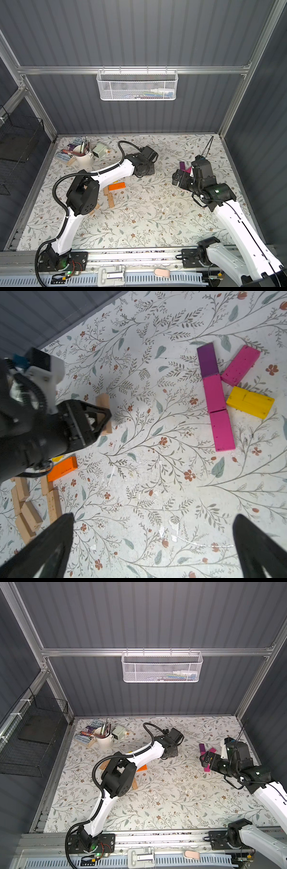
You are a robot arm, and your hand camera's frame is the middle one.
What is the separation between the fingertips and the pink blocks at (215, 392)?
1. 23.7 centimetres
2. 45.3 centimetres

1

